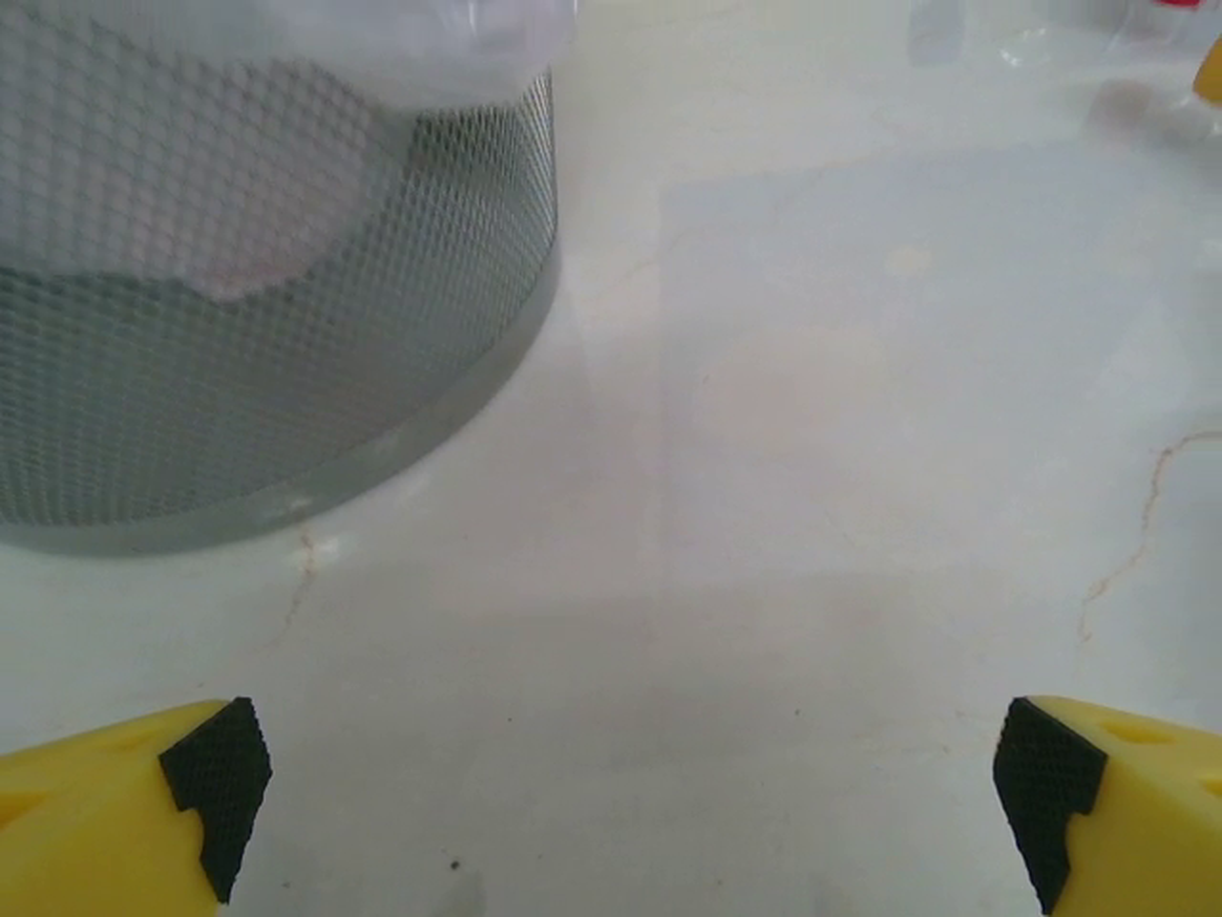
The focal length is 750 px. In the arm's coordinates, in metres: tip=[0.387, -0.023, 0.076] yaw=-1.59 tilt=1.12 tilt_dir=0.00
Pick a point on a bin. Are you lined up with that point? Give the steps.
Bin: at (249, 289)
Going straight down, the gripper lands at: (636, 847)
Gap right in the picture ≈ -0.065 m
Gap up in the picture ≈ 0.076 m
Picture right, in the arm's axes = (cos(yaw), sin(yaw)) = (cos(-1.59), sin(-1.59)) = (-0.019, -1.000)
Picture up, in the arm's axes = (-sin(yaw), cos(yaw)) = (1.000, -0.019)
Move = gap right × picture right + gap up × picture up = -0.065 × (-0.019, -1.000) + 0.076 × (1.000, -0.019) = (0.077, 0.064) m
New position = tip + move = (0.387, -0.023) + (0.077, 0.064) = (0.464, 0.041) m
Length of the move = √(0.077² + 0.064²) = 0.100 m
Lined up (within 0.02 m)? 0.100 ≥ 0.02, so no
